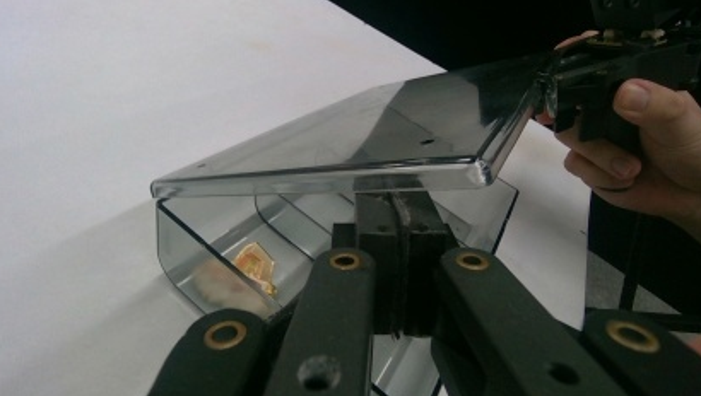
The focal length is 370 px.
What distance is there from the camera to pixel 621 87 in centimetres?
21.6

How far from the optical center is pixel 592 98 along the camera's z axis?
221 millimetres

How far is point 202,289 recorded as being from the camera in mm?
157

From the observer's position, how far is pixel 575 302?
0.257 metres

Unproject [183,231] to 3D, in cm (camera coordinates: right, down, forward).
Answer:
(-6.2, 1.2, 13.6)

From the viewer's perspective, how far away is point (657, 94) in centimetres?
20.9

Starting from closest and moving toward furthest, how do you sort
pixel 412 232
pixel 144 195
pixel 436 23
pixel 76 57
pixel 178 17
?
1. pixel 412 232
2. pixel 144 195
3. pixel 76 57
4. pixel 178 17
5. pixel 436 23

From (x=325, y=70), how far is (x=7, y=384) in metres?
0.352

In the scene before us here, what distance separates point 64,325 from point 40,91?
16.6cm

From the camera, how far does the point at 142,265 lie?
0.167 meters

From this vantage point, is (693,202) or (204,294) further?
(693,202)

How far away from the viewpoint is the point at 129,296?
15.4 centimetres

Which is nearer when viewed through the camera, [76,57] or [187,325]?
[187,325]

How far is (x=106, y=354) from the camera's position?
0.136m

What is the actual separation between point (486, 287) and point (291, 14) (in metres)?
0.505

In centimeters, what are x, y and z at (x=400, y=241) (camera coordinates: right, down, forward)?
(1.1, 1.0, 8.1)

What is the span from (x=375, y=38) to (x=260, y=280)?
46.6 cm
